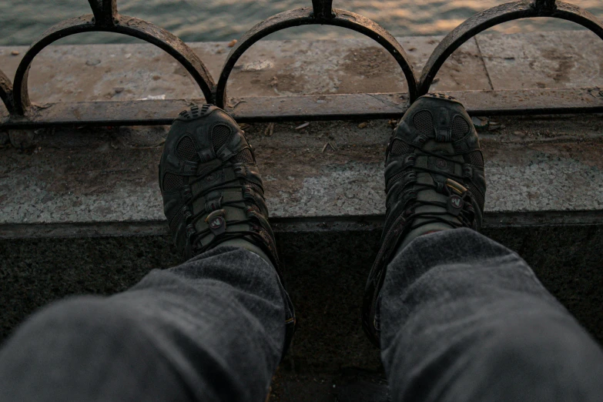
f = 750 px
### Measure how far the curved metal arch located at <116, 28> and the point at <166, 331> are from each other.
(1) 70.1 cm (2) 36.8 cm
2

### farther from camera: the point at <166, 331> or the point at <78, 173>?
(1) the point at <78, 173> (2) the point at <166, 331>
1

### Camera distance of the curved metal arch located at <116, 28>?
(1) 78.8 cm (2) 19.8 cm (3) 39.5 cm (4) 157.0 cm
1

### I want to know how far the hiking shoe located at <427, 186> is from the camera.
(1) 168.8 cm (2) 19.2 cm (3) 39.6 cm (4) 81.8 cm
4

### camera to the point at <323, 87> distance pls
(1) 52.9 cm (2) 187.5 cm (3) 99.6 cm
3

### If you stretched a string from the point at <323, 87> straight to the point at <167, 183>, how long would it be?
(1) 27.7 cm (2) 14.7 cm
1

### Does the point at <167, 183> lie beyond 40 cm of the camera?
(1) Yes (2) No
1

